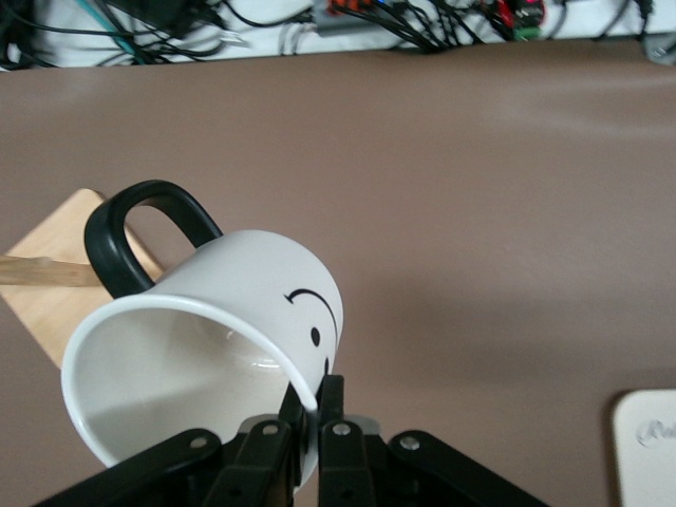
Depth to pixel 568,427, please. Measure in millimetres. 448 millimetres.
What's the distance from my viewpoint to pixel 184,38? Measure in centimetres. 51.7 centimetres.
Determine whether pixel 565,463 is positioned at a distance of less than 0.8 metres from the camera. Yes.
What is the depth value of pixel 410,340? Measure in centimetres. 46.4 centimetres.
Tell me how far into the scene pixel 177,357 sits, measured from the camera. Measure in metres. 0.195 metres.
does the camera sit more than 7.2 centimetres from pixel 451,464 Yes.
